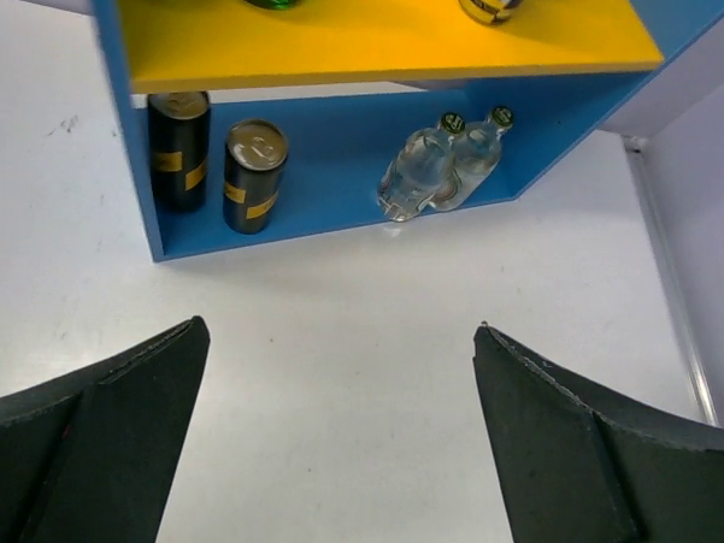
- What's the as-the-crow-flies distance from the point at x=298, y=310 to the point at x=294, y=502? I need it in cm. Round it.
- 20 centimetres
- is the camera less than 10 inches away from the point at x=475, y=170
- no
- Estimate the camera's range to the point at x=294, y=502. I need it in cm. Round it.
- 47 centimetres
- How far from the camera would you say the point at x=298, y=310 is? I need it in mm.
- 546 millimetres
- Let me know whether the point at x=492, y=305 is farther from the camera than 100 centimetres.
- no
